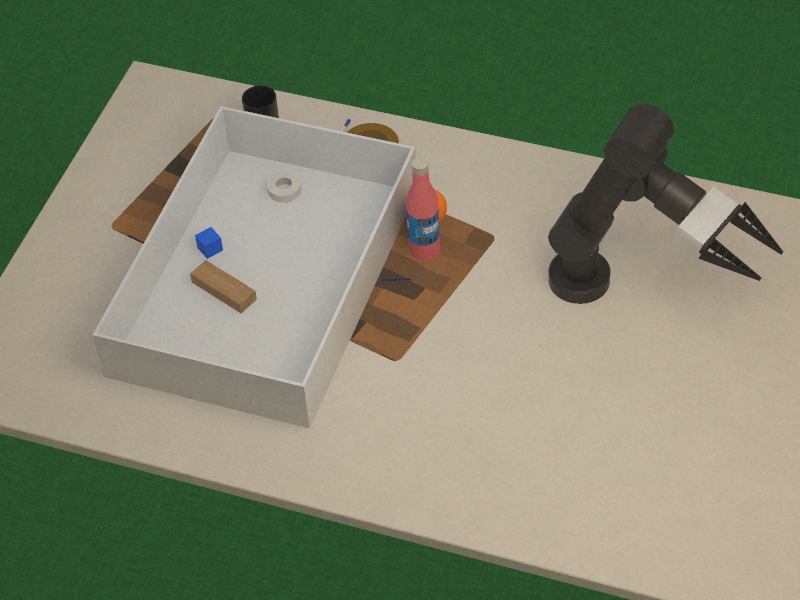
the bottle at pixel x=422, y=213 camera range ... 3.55 meters
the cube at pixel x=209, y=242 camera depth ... 3.65 meters
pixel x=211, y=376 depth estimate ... 3.38 meters
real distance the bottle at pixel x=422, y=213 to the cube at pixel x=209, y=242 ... 0.42 meters
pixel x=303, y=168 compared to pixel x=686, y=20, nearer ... pixel x=303, y=168
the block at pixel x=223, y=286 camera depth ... 3.59 meters
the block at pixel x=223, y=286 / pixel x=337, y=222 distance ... 0.27 meters
